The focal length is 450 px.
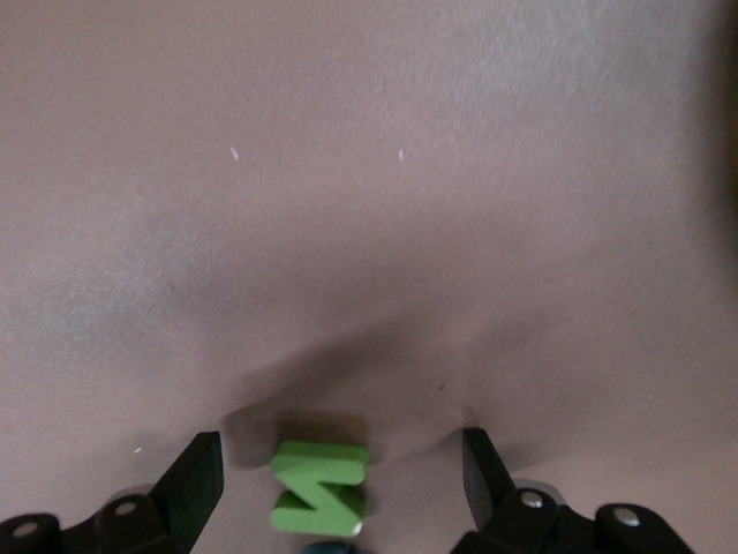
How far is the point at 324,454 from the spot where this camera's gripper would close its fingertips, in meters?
0.016

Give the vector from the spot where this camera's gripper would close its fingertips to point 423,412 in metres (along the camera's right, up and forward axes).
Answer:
(0.028, 0.016, -0.017)

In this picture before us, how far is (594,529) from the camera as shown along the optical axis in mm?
101

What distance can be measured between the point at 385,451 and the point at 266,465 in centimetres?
4.2

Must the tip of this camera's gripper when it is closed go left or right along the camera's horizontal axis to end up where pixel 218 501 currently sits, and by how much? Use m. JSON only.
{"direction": "left", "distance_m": 0.040}

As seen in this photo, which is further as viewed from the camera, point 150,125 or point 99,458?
point 99,458

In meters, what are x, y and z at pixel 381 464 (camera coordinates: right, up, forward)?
(0.003, -0.064, 0.152)

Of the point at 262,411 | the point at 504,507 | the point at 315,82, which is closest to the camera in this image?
the point at 504,507

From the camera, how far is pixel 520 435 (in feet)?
0.480

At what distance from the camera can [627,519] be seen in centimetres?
9.5

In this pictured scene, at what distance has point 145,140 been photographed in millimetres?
135

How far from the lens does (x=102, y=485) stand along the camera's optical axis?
16.2 cm

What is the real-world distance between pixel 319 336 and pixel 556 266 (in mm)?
76

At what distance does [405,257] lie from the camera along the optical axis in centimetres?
13.7

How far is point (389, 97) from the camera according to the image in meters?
0.128

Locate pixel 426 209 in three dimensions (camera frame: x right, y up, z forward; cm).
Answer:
(1.6, 2.1, 13.3)

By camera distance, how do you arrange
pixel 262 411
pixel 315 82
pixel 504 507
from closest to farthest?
pixel 504 507
pixel 315 82
pixel 262 411

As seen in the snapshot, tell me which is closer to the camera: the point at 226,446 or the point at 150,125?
the point at 150,125

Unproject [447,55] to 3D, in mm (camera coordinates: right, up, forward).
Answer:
(21, 62, 124)

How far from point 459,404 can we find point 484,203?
6.5 centimetres

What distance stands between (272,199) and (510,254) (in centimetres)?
7.4

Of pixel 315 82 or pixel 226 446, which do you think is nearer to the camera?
pixel 315 82

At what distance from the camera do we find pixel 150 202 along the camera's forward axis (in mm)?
139

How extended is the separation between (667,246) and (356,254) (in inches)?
3.62

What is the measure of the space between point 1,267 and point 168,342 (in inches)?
2.39

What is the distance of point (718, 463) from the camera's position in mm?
144

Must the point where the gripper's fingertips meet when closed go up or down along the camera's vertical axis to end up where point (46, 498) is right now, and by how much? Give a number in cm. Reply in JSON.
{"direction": "down", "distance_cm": 2.2}
